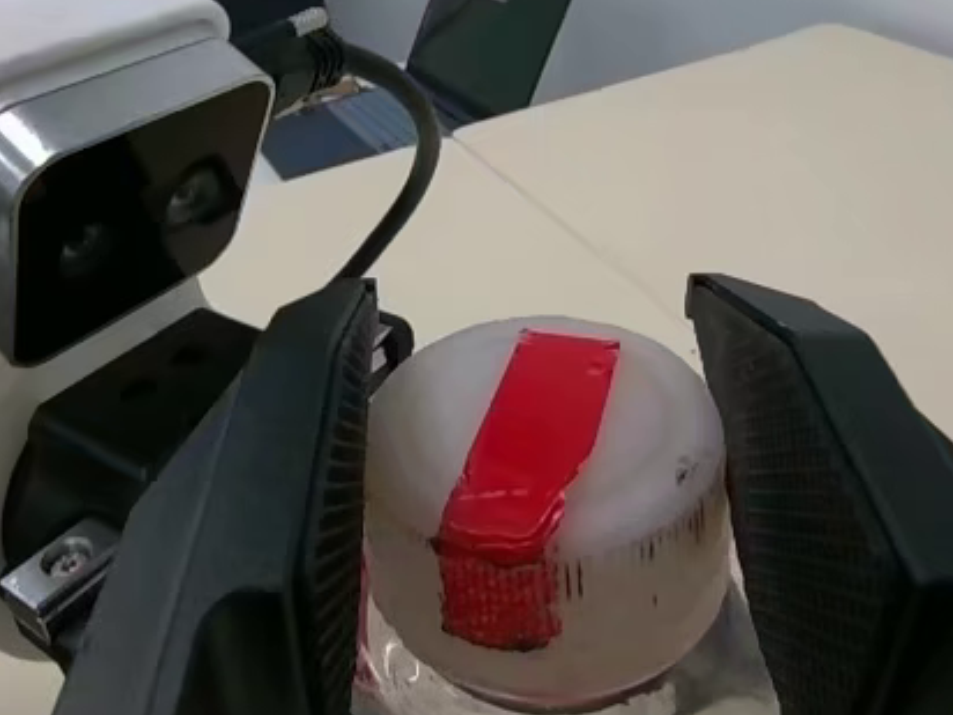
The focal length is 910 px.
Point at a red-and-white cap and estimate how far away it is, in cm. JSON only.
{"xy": [533, 500], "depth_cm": 8.3}
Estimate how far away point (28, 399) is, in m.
0.155
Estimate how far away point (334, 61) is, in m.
0.156
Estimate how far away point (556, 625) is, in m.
0.085
